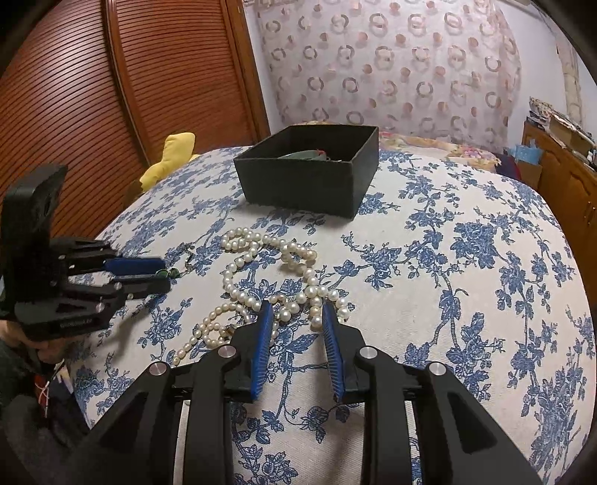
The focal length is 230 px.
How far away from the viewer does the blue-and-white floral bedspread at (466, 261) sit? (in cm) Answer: Looks like 15.0 centimetres.
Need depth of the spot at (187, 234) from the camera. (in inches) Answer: It's roughly 9.5 inches from the lens.
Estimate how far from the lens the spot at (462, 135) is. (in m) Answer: 1.394 metres or so.
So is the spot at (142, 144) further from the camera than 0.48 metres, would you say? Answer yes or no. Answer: Yes
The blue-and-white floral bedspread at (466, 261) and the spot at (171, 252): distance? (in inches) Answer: Somewhere around 11.2 inches.
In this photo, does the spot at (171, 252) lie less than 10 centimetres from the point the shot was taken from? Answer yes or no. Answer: No
